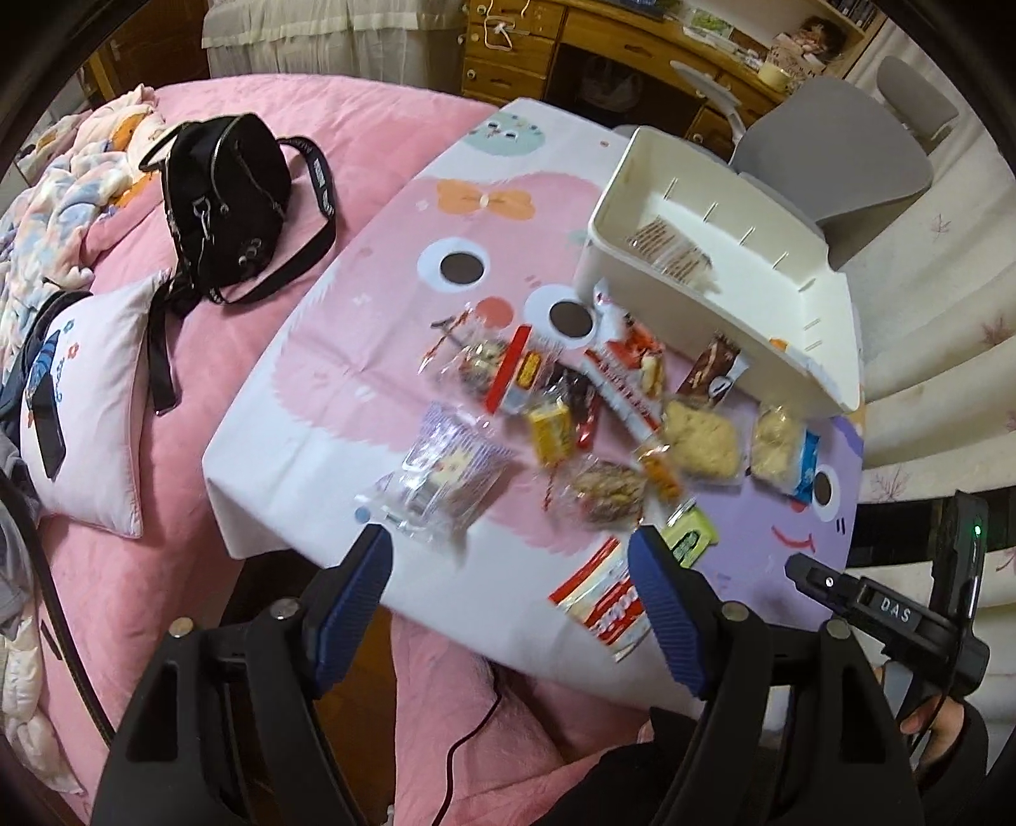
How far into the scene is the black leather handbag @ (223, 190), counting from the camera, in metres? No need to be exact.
0.34 m
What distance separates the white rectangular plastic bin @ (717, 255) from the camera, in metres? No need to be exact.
0.40 m
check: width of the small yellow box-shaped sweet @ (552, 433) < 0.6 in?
no
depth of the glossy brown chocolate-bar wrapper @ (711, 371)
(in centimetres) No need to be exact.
30 cm
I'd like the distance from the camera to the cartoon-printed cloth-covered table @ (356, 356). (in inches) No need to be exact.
12 in
